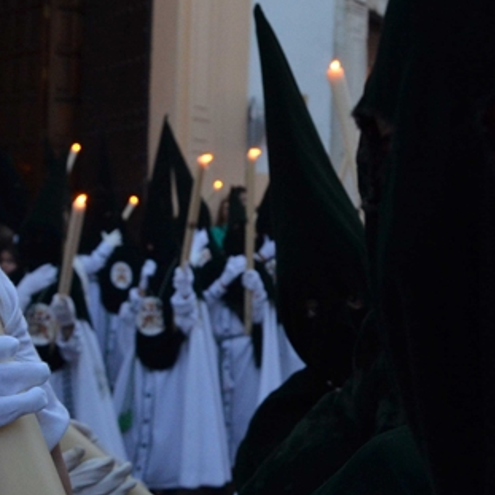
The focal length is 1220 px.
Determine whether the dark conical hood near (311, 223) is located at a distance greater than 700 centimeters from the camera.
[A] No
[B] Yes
[A] No
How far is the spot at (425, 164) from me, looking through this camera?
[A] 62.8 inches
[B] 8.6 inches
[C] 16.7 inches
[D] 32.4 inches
[A] 62.8 inches
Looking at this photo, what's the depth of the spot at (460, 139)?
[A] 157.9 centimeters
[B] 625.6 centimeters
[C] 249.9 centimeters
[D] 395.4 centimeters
[A] 157.9 centimeters
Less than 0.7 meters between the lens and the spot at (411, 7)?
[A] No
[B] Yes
[A] No
